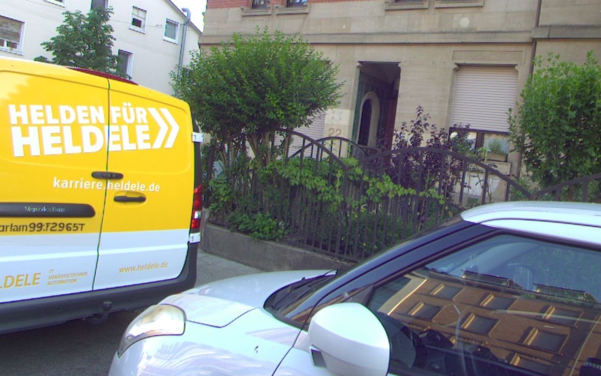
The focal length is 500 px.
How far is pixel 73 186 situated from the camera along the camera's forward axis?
10.9 feet

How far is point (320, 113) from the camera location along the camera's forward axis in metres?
6.82

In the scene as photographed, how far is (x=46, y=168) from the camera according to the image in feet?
10.5

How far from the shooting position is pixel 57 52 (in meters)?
26.1

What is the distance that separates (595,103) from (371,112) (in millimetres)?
9948

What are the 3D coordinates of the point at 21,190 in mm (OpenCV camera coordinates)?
(-1560, 8, 3098)

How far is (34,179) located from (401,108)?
9.70 m

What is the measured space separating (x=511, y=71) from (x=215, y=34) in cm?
920

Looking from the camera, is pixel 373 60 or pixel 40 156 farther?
pixel 373 60

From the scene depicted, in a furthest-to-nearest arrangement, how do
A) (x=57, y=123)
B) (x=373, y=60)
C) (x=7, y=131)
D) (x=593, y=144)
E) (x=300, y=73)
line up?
(x=373, y=60), (x=300, y=73), (x=593, y=144), (x=57, y=123), (x=7, y=131)

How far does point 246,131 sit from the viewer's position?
642cm

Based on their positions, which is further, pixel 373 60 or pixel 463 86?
pixel 373 60

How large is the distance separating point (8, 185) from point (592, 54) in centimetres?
437

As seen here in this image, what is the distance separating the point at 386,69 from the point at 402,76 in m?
2.06

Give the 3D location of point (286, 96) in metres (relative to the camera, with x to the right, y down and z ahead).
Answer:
(-0.14, -1.03, 5.93)

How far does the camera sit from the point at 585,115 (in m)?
4.17

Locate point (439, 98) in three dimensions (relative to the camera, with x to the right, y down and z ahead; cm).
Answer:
(321, -198, 1121)

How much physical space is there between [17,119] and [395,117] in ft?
39.6

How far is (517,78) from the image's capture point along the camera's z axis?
33.9ft

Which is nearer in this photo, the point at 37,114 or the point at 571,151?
the point at 37,114

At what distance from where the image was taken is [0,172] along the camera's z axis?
303 centimetres

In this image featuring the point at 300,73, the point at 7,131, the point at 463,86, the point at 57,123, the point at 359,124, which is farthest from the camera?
the point at 359,124

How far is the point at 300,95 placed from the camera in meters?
5.96
